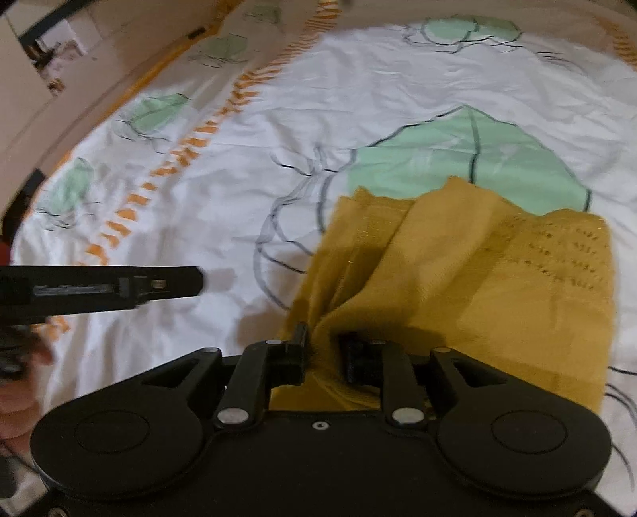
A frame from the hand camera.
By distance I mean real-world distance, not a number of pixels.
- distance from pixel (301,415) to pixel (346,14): 968 mm.
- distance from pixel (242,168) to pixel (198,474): 357 mm.
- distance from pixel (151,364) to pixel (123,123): 571 mm.
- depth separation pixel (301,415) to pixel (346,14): 593 mm.
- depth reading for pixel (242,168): 351 mm.
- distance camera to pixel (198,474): 38 mm.
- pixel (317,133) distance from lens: 353 mm.
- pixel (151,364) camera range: 225 mm.
